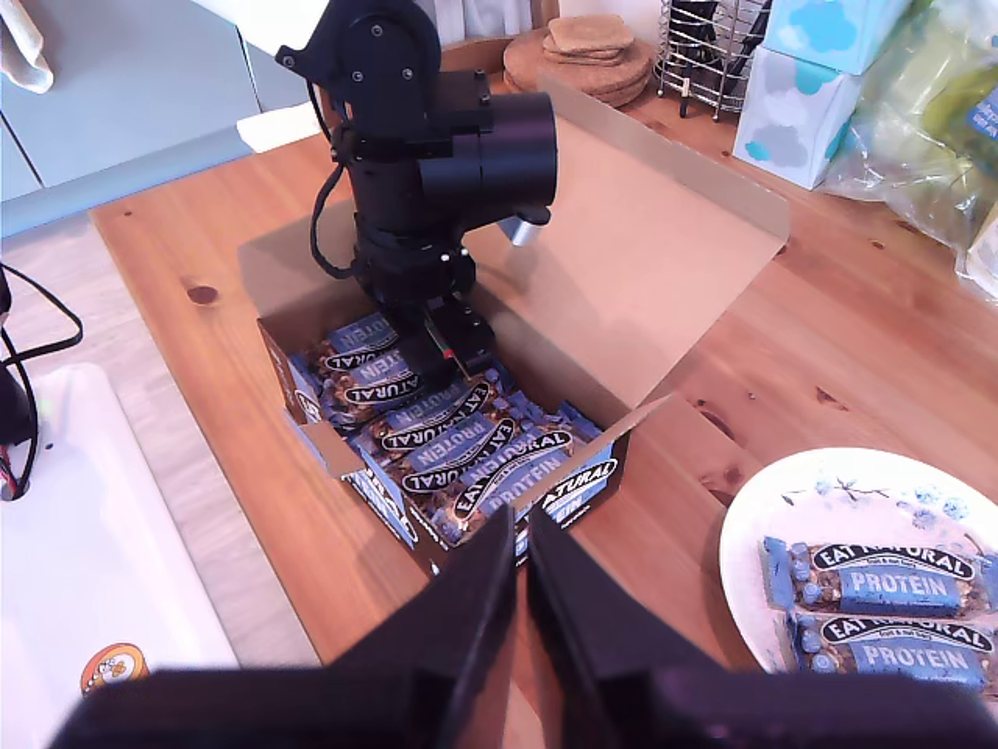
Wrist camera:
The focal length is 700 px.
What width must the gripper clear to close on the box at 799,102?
0.104 metres

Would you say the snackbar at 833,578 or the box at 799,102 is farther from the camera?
The box

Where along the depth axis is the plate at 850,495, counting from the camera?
0.471 metres

